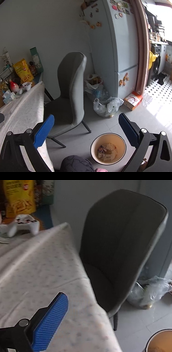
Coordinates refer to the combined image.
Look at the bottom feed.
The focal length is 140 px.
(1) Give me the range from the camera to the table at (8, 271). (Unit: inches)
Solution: That's 15.0 in.
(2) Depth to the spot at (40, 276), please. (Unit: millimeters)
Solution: Somewhere near 384 mm.
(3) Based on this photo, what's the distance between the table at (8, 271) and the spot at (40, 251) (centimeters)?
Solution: Just about 13.5 cm.
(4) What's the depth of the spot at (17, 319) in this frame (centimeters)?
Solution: 28.2 cm or so.
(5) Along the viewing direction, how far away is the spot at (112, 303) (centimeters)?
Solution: Looks like 63.1 cm.
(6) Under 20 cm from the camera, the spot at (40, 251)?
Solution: No.
